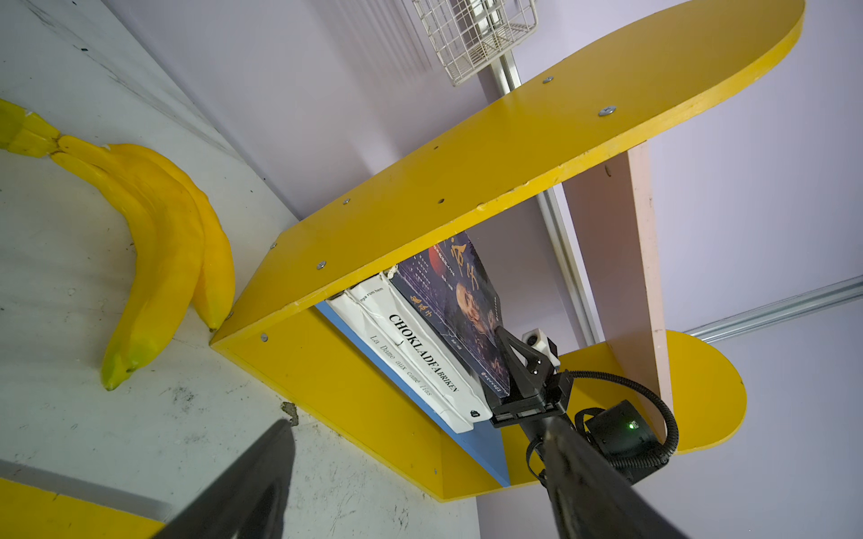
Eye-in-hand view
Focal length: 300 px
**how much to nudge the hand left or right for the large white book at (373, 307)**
Something like 4.7cm to the left.

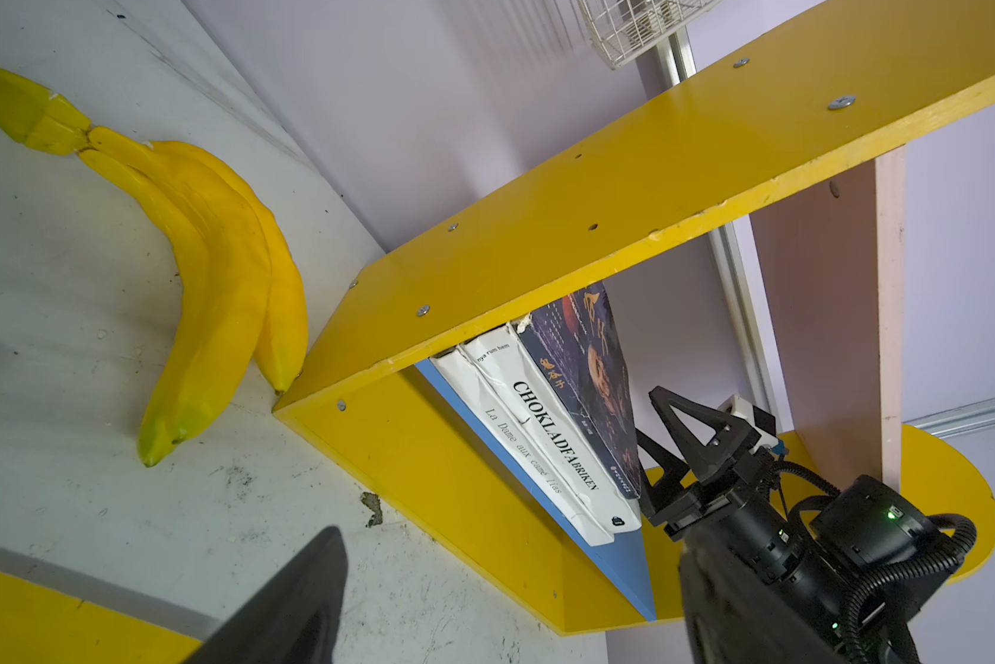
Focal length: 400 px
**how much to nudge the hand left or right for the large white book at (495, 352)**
Something like 1.6cm to the left.

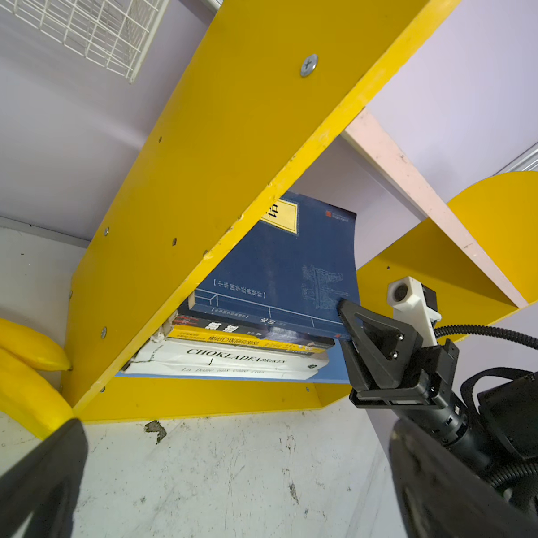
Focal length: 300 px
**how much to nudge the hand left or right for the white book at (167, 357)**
Something like 6.9cm to the left.

